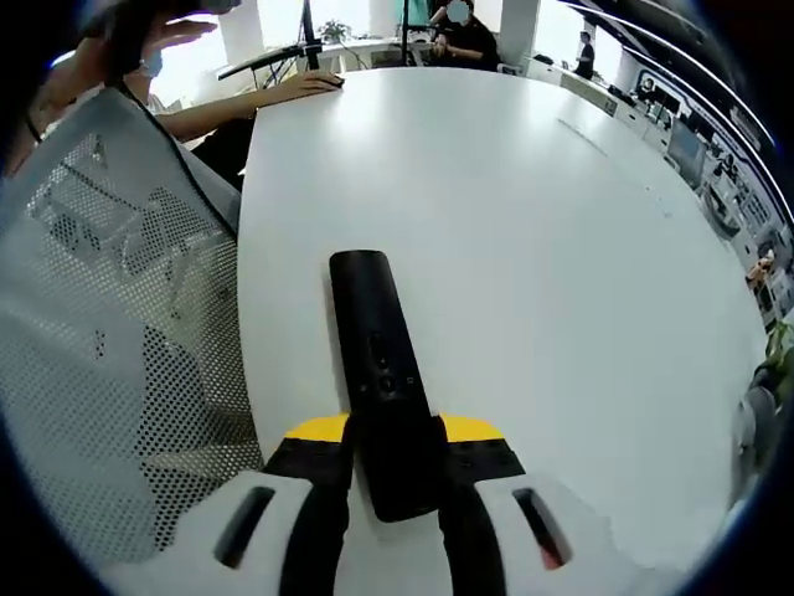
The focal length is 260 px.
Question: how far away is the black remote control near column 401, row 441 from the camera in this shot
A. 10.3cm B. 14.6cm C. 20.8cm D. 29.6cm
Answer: A.

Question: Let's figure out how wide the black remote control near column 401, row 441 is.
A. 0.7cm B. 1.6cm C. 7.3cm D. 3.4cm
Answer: D.

